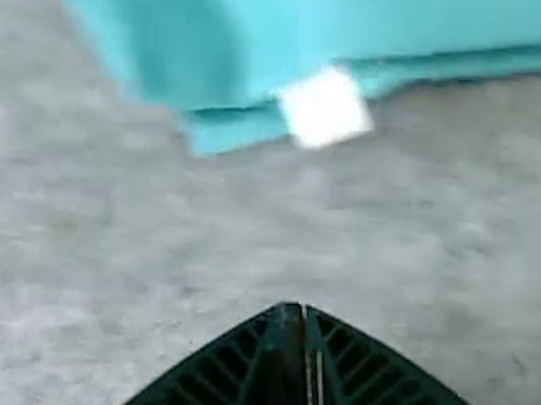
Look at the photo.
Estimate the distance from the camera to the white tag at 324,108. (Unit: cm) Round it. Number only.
15
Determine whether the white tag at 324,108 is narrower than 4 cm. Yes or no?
Yes
